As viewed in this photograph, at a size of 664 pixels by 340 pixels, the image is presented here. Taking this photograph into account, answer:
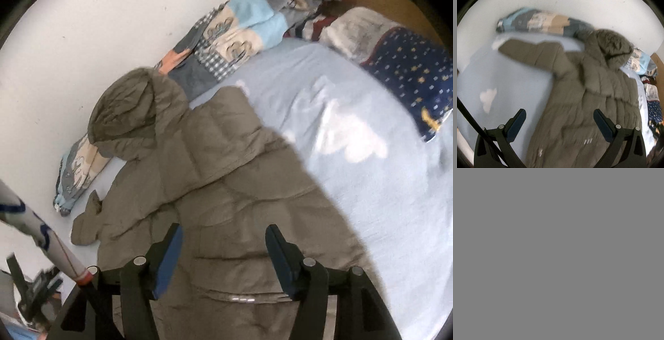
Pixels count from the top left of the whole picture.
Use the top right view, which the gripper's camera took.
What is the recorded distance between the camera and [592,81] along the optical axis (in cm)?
25.1

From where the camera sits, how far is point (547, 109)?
20.4 cm

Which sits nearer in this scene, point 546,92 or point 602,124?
point 602,124

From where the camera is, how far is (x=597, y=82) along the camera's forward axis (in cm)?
25.4

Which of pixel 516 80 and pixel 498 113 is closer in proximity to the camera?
pixel 498 113

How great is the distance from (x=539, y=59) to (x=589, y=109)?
0.232 metres

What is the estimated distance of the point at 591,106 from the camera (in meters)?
0.232

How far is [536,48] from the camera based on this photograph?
30.5 cm

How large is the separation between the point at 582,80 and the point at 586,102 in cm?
7.4

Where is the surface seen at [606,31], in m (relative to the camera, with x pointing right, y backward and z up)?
(0.228, -0.274, 0.273)

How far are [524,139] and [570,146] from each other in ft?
0.428

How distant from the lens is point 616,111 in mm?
249

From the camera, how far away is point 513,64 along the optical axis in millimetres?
297

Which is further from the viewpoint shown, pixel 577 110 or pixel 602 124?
pixel 577 110

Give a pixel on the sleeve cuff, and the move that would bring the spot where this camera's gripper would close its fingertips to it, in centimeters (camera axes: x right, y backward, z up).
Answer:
(511, 50), offset (-22.9, -17.0, 20.6)

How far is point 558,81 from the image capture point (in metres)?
0.247

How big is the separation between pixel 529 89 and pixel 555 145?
0.194 m

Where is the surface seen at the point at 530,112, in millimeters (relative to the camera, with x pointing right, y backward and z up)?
(-88, -222, -79)
